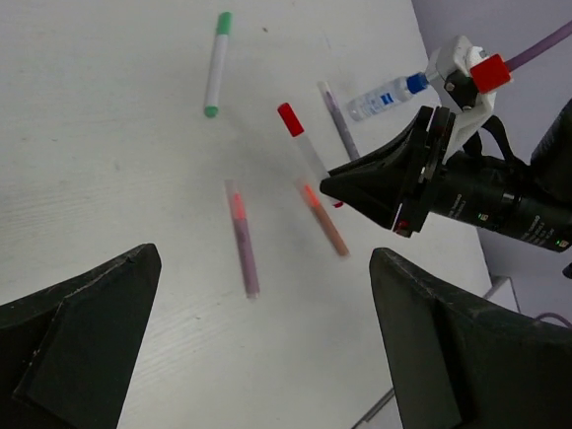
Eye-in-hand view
extra depth of pixel (289, 251) over pixel (80, 95) ... 4.8 inches
distant one of pixel (174, 350), pixel (69, 289) ... pixel (174, 350)
straight-line distance pixel (69, 289) to pixel (289, 251) ... 13.5 inches
